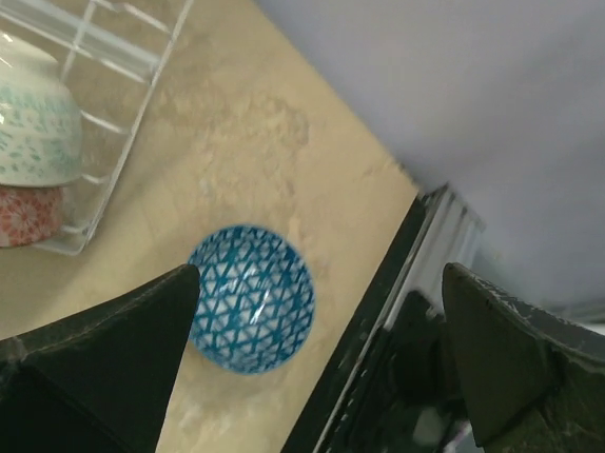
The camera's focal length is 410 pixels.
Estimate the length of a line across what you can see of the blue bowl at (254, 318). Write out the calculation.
True size ≈ 11.6 cm
Edge pixels: (251, 225), (253, 373)
Size in pixels = √((253 - 251)² + (373 - 225)²) = 148 px
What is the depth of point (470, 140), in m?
0.56
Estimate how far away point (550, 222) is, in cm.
59.6
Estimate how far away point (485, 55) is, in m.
0.49
